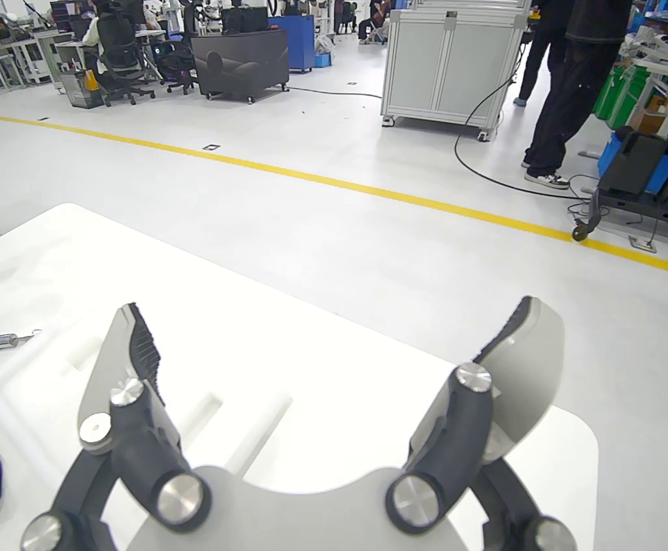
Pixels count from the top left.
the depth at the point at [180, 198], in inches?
73.6 in
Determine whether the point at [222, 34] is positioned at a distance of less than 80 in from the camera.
nope
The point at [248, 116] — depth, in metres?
3.059 m
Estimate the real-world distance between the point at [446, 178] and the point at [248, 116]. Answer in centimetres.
207.8 cm
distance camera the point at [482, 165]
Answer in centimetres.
231.0 cm
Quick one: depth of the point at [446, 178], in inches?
83.3 in
